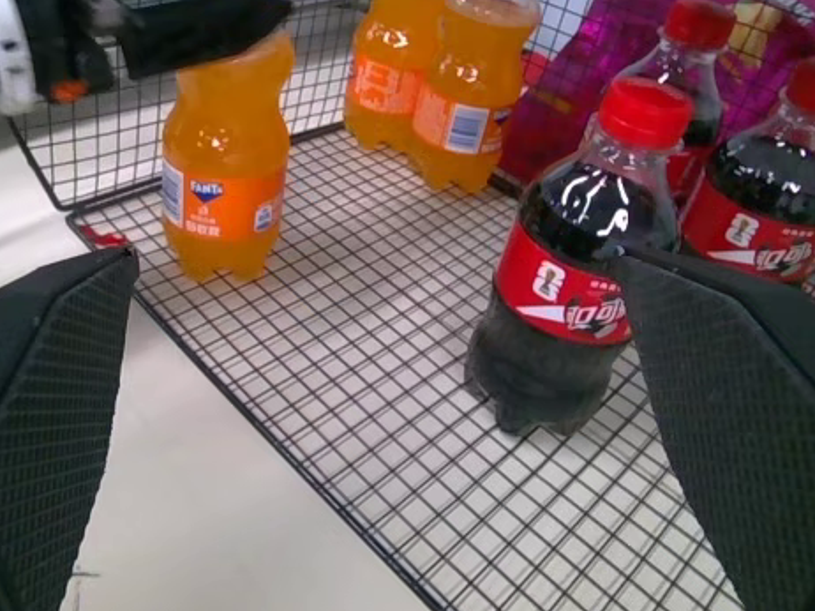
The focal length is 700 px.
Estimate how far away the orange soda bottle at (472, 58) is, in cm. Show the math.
Real size: about 5.2 cm
Opposite edges: (440, 49), (521, 72)
Size in pixels = sqrt((521 - 440)^2 + (72 - 49)^2) = 84 px
Depth = focal length * real size / size in pixels = 700 * 5.2 / 84 = 43.3 cm
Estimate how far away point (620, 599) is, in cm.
26.6
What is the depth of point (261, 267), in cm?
38.2
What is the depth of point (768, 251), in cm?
31.3
